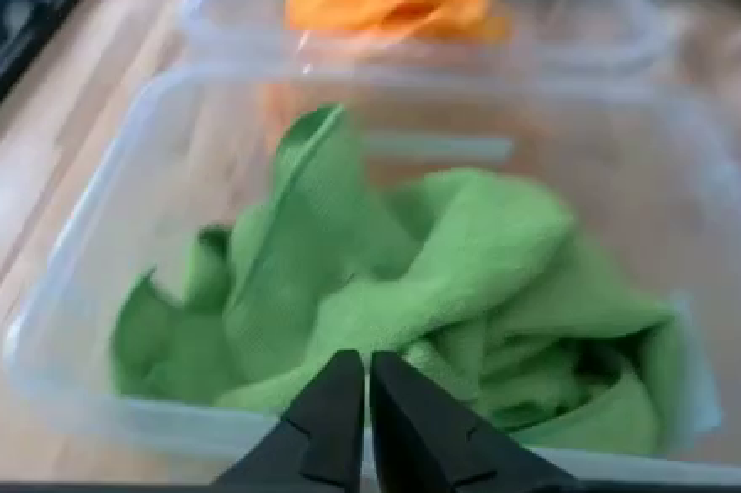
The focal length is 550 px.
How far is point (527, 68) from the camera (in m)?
0.263
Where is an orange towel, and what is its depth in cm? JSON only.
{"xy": [393, 7], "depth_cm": 28.3}
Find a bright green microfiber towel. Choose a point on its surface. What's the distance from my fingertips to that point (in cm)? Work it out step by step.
Where the fingertips would meet: at (371, 379), depth: about 11.0 cm
Bright green microfiber towel: at (442, 270), depth: about 19.5 cm
Ahead = object depth - fingertip depth = 19.5 - 11.0 = 8.5 cm
Right of the fingertips: about 3.3 cm
Down from the fingertips: about -2.4 cm
Distance = sqrt(ahead^2 + right^2 + down^2) = sqrt(8.5^2 + 3.3^2 + (-2.4)^2) = 9.4 cm
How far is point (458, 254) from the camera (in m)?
0.193
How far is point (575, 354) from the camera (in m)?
0.216
